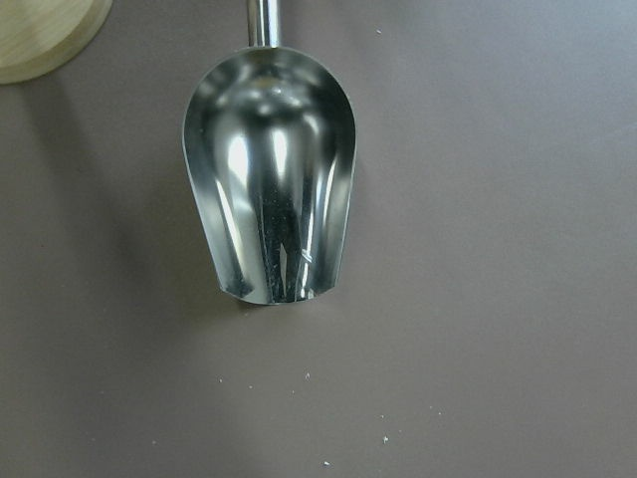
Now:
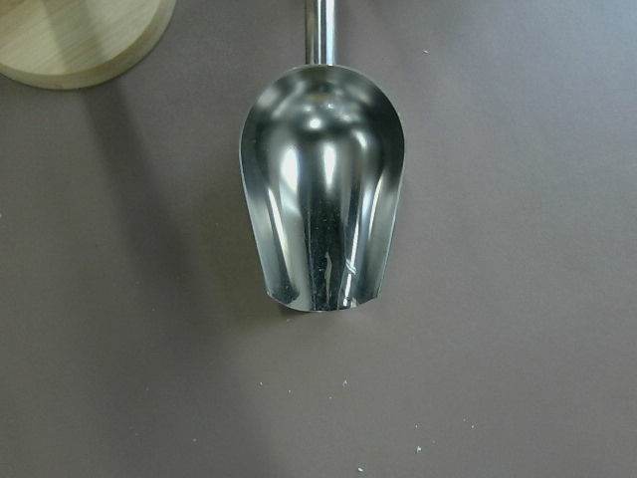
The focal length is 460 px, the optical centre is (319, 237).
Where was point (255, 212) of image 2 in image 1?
[204, 205]
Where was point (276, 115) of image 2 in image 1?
[221, 101]
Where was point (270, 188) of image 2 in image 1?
[218, 179]
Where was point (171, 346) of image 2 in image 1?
[126, 346]
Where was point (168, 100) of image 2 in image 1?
[112, 90]
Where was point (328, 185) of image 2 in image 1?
[280, 174]
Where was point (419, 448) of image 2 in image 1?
[386, 438]
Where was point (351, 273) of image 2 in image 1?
[308, 262]
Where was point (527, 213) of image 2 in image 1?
[487, 194]
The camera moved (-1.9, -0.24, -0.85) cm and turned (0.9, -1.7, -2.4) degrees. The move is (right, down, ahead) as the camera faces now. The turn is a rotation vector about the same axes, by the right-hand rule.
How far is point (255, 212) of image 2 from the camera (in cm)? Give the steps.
Match in image 1: (204, 205)
Lens distortion: small
Without the rotation = (204, 205) rotated by (-0.9, 1.7, 2.4) degrees = (220, 208)
Disparity in x = 220 − 255 = -35 px
Pixels from centre = 220 − 319 = -99 px
Depth = (focal length × move right − pixels from centre × move ahead) / disparity = (460 × (-1.9) − (-99) × (-0.85)) / (-35) = (-874 − 84.15) / (-35) = -958.15 / (-35) = 27.4 cm
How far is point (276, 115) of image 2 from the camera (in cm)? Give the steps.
Match in image 1: (221, 101)
Lens distortion: small
Without the rotation = (221, 101) rotated by (-0.9, 1.7, 2.4) degrees = (241, 106)
Disparity in x = 241 − 276 = -35 px
Pixels from centre = 241 − 319 = -78 px
Depth = (focal length × move right − pixels from centre × move ahead) / disparity = (460 × (-1.9) − (-78) × (-0.85)) / (-35) = (-874 − 66.3) / (-35) = -940.3 / (-35) = 26.9 cm
